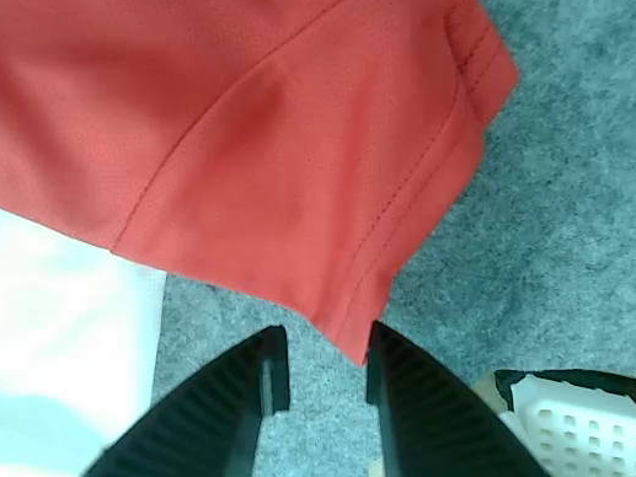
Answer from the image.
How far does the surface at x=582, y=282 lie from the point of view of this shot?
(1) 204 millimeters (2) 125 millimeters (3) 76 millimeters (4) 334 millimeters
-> 1
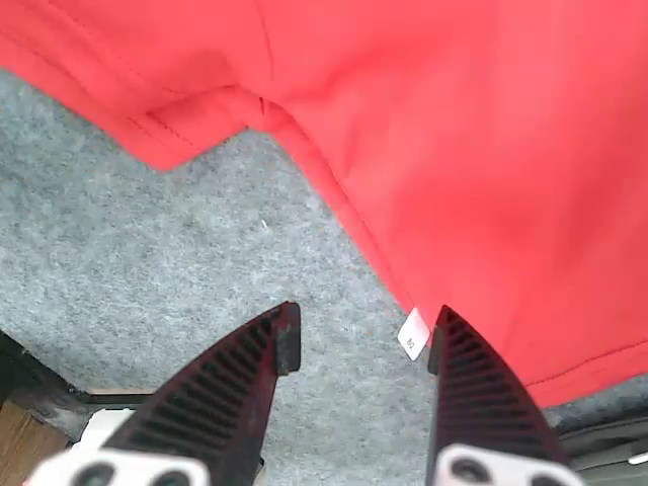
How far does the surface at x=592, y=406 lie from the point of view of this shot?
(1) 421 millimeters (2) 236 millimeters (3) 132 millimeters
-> 2
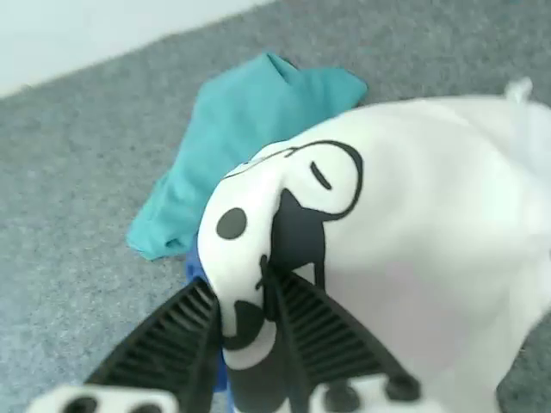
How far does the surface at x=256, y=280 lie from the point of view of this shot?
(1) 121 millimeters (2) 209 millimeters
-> 1
